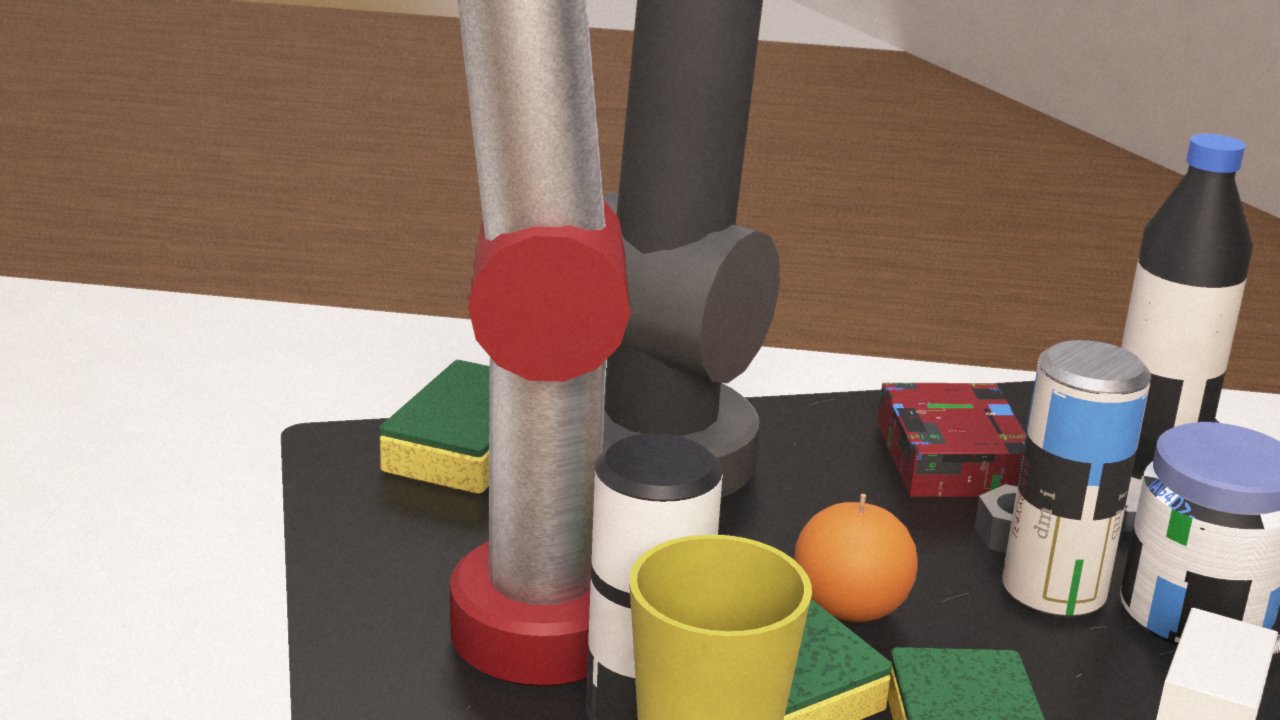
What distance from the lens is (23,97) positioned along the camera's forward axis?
441.8 cm

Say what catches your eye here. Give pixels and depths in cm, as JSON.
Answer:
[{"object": "jar", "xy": [1206, 530], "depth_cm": 77.3}, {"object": "bottle", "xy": [1190, 290], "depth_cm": 93.6}]

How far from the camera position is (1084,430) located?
2.548 feet

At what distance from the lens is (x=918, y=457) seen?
918mm

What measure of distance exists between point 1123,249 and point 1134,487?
2969mm

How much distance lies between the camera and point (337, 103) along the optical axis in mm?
4498

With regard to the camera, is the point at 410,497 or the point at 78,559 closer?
the point at 78,559

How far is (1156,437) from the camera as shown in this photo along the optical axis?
0.978 meters

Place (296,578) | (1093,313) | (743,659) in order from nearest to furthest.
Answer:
(743,659)
(296,578)
(1093,313)

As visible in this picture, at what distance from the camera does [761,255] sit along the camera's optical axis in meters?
0.886

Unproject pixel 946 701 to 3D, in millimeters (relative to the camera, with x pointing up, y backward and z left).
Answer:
(-150, -718, -134)

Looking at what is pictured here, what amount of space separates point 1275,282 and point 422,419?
3100 millimetres

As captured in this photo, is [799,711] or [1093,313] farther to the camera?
[1093,313]

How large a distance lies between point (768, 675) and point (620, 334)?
155mm

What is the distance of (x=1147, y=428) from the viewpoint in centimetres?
97.8

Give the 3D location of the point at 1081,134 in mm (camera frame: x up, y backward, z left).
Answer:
(627, -4552, -1227)

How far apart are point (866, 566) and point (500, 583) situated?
0.175 m

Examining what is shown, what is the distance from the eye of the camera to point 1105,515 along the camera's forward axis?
79.8cm
